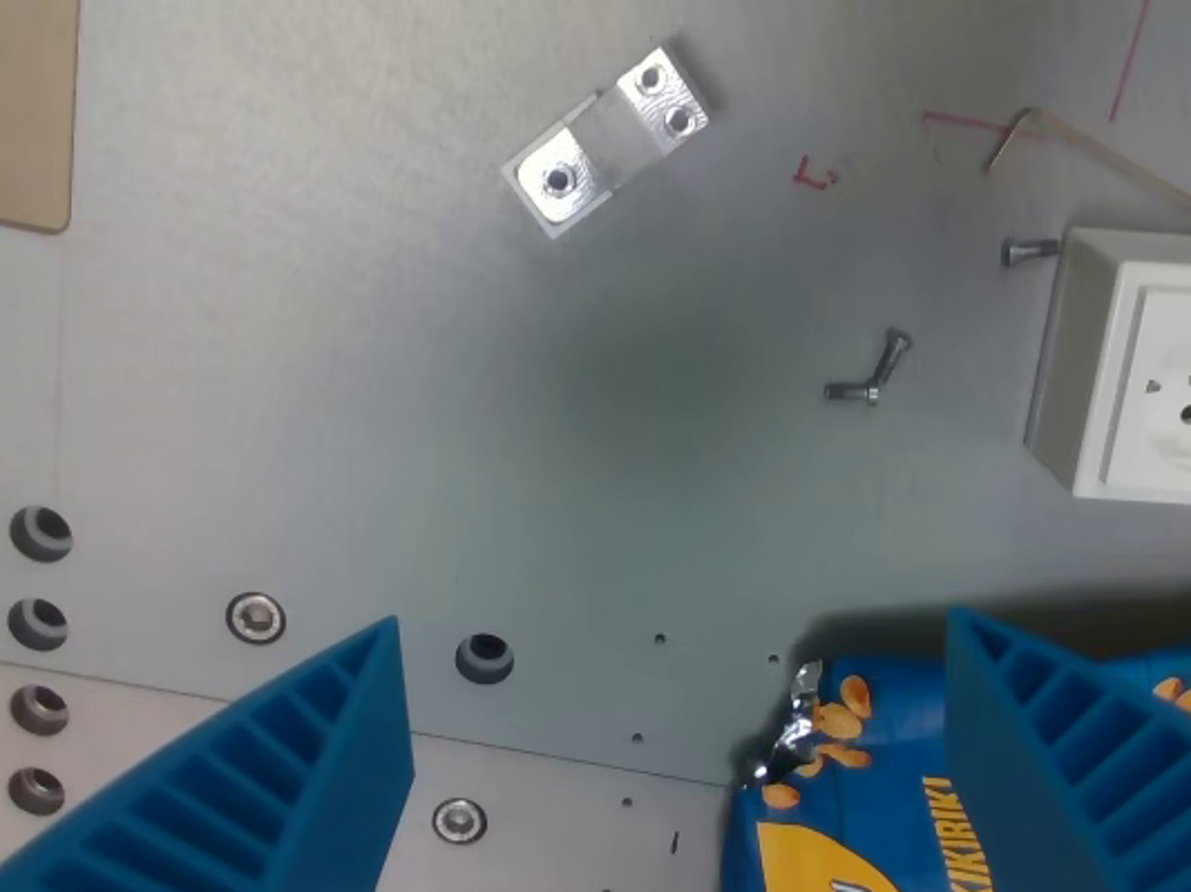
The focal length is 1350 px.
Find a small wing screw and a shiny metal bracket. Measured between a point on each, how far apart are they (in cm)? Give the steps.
Small wing screw: pixel (890, 358), depth ≈ 38.6 cm
Shiny metal bracket: pixel (608, 139), depth ≈ 34.5 cm
Offset across the image ≈ 9.3 cm
Depth offset = 38.6 − 34.5 = 4.1 cm
Distance = √(offset across the image² + depth offset²) = √(9.3² + 4.1²) = 10.2 cm
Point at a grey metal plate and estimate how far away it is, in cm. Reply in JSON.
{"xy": [389, 381], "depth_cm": 39.1}
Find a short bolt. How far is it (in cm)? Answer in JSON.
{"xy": [1028, 251], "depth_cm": 37.6}
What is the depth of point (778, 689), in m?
0.43
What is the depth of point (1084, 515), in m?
0.41
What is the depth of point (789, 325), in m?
0.39
